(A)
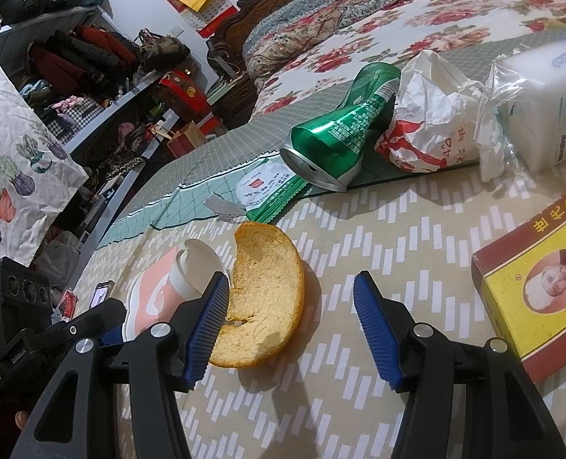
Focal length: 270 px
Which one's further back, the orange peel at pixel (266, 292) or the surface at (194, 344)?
The orange peel at pixel (266, 292), it's more distant.
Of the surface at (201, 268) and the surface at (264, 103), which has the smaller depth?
The surface at (201, 268) is the nearer one.
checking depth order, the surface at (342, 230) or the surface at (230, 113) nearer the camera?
Closer: the surface at (342, 230)
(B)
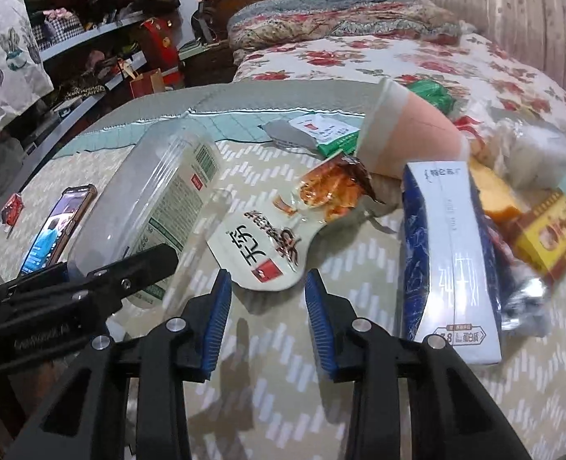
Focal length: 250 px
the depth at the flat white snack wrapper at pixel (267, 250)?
Maybe 16.4 centimeters.
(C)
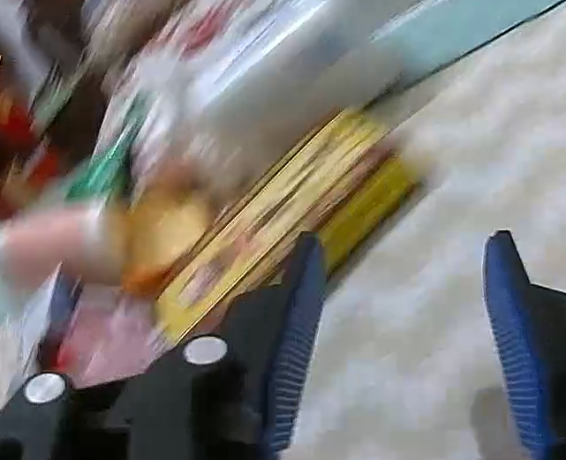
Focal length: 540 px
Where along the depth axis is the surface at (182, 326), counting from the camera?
Looks like 22.4 centimeters.
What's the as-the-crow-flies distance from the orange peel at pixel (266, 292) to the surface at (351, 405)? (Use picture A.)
Roughly 8.2 centimeters in a straight line.
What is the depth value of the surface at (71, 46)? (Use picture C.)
It's about 220.5 centimeters away.
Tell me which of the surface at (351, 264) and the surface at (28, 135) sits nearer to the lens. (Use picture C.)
Should be the surface at (351, 264).
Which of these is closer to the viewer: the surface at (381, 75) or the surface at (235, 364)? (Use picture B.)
Should be the surface at (235, 364).
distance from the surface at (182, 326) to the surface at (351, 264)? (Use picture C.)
Somewhere around 7.5 centimeters.
